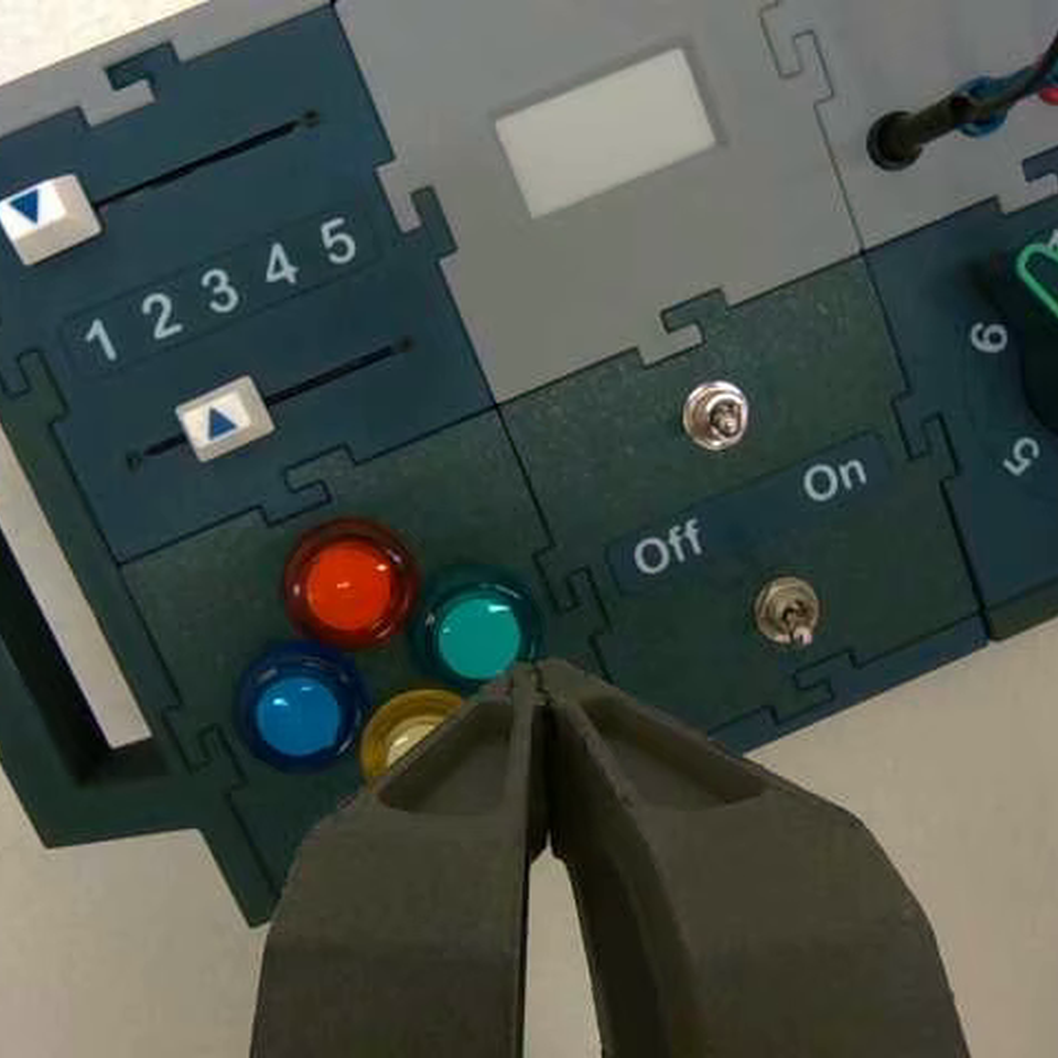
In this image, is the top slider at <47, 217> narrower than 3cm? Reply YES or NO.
YES
